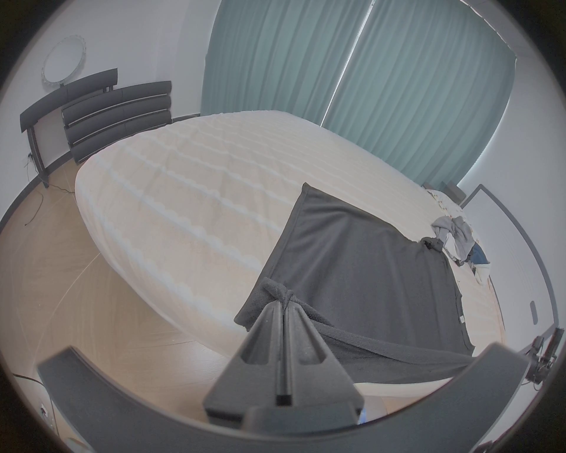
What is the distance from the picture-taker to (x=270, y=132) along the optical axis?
0.58 m

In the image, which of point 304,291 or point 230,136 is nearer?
point 304,291

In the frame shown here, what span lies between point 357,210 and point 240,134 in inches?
17.74

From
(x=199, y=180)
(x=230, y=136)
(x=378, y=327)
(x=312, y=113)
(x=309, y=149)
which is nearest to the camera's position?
(x=378, y=327)

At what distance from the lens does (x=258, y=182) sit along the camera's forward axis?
313mm

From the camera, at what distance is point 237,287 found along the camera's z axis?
0.558ft

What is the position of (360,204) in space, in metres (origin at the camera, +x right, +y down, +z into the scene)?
(0.217, -0.060, 0.393)

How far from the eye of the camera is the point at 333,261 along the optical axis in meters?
0.23

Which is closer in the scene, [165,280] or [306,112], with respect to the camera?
[165,280]

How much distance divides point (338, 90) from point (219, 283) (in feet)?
5.81

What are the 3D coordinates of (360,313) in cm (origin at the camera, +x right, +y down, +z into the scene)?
(10.9, 12.1, 18.0)

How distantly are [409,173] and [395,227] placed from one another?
155.3cm

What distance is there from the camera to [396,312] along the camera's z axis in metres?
0.19

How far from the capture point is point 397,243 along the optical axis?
12.56 inches

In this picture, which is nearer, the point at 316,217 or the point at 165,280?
the point at 165,280

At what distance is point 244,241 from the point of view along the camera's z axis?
0.21m

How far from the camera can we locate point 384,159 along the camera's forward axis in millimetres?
1341

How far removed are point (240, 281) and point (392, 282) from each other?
267 mm

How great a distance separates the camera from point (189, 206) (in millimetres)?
218

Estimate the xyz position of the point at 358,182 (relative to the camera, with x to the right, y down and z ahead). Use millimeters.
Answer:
(272, -158, 498)

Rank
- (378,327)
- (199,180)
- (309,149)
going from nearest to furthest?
1. (378,327)
2. (199,180)
3. (309,149)

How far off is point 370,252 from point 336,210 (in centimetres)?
11.2

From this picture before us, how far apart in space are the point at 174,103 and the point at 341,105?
2071 millimetres
